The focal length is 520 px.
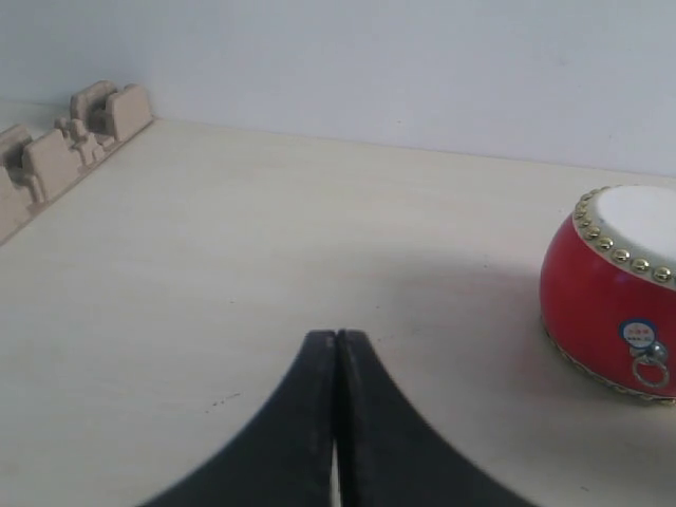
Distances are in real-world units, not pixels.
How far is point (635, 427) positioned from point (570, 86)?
39.6cm

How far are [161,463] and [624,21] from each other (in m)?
0.586

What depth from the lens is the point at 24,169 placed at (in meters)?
0.469

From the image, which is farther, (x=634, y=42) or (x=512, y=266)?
(x=634, y=42)

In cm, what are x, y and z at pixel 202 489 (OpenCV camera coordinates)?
(-1.5, 3.0, 6.0)

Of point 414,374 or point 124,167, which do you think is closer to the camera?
point 414,374

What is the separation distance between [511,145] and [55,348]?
53.3 centimetres

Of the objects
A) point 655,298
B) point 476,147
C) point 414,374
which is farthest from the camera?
point 476,147

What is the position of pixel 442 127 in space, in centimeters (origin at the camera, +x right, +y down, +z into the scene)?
(13.1, -12.7, 64.4)

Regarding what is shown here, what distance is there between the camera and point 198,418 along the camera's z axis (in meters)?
0.318

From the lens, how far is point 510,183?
605 mm

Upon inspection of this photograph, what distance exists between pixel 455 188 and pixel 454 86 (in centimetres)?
12.5

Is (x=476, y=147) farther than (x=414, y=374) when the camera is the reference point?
Yes

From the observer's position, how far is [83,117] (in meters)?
0.579

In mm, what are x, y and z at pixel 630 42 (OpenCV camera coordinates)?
(313, -199, 559)

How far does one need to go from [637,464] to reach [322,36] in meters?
0.501

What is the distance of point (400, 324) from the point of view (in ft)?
1.298

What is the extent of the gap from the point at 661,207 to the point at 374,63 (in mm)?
363

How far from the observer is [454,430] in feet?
1.056

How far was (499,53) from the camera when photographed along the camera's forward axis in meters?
0.584

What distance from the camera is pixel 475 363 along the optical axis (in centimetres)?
36.7

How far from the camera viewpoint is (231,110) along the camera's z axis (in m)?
0.670

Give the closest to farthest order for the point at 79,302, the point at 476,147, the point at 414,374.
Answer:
the point at 414,374 < the point at 79,302 < the point at 476,147
